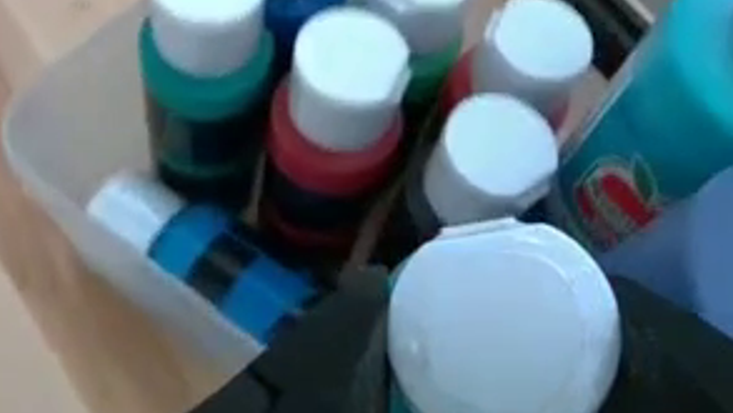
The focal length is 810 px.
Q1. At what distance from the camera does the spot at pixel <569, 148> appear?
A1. 20.1 centimetres

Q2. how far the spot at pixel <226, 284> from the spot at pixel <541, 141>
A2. 9.2 centimetres

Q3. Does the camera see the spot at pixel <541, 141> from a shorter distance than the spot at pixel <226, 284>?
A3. yes

